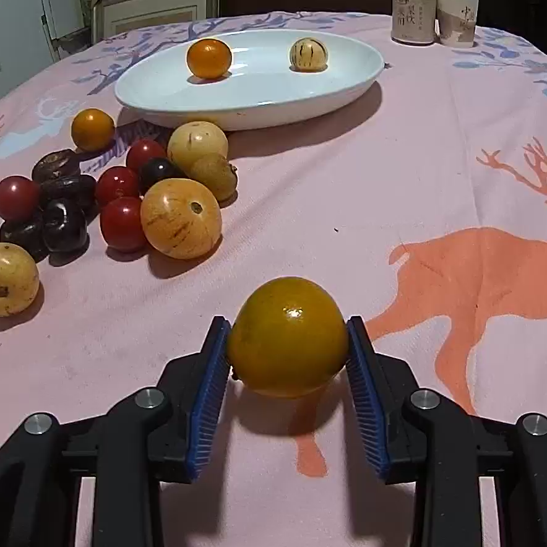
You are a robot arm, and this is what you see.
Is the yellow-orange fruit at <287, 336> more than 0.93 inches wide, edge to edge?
Yes
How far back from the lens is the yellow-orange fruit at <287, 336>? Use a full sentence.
In this image, the depth of the yellow-orange fruit at <287, 336> is roughly 4 inches.
